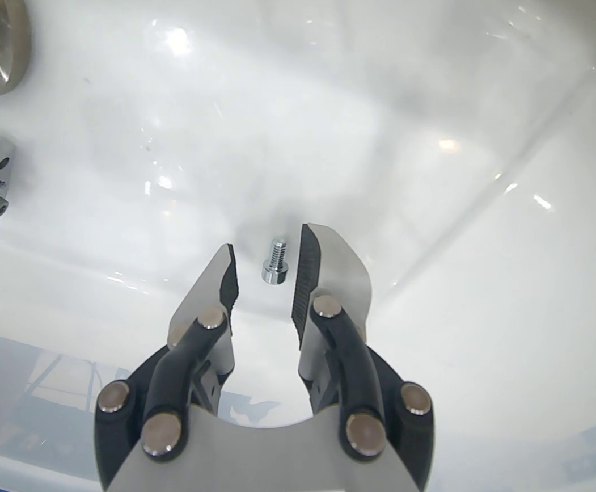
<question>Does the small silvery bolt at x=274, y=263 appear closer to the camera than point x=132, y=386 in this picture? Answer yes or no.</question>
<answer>No.</answer>
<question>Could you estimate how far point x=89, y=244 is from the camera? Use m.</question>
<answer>0.144 m.</answer>
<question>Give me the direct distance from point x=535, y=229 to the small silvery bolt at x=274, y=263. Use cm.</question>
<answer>12.9 cm.</answer>
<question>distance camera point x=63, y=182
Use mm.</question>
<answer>117 mm.</answer>
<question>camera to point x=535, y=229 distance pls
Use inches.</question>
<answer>5.2 in.</answer>
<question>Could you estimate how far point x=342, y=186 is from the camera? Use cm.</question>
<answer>11.9 cm.</answer>
